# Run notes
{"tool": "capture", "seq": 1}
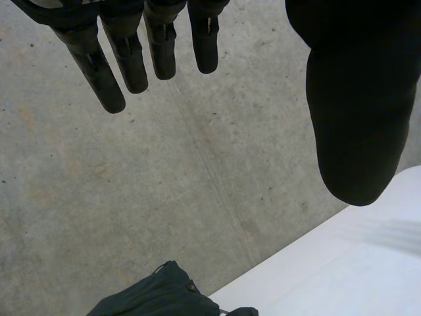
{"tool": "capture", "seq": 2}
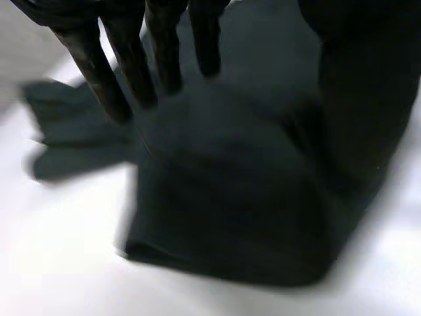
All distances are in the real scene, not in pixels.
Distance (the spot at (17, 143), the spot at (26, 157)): 94 millimetres
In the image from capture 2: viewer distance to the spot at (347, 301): 205 millimetres
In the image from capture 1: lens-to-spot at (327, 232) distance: 700 millimetres
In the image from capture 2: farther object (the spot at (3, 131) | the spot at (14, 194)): The spot at (3, 131)
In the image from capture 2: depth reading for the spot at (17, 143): 487 millimetres
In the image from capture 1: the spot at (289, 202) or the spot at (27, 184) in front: The spot at (27, 184)
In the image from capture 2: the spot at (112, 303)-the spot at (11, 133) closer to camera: The spot at (112, 303)
